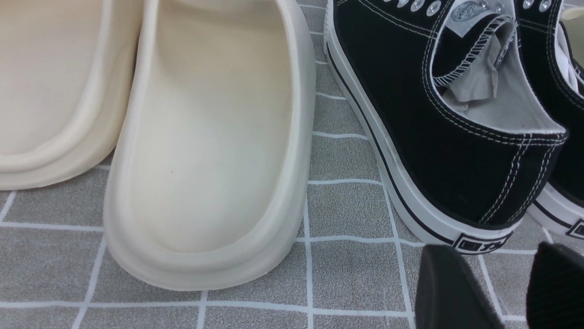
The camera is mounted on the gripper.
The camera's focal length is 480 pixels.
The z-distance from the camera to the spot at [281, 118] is 26.1cm.
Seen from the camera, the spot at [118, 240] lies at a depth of 19.1cm.
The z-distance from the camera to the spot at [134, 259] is 18.8cm.
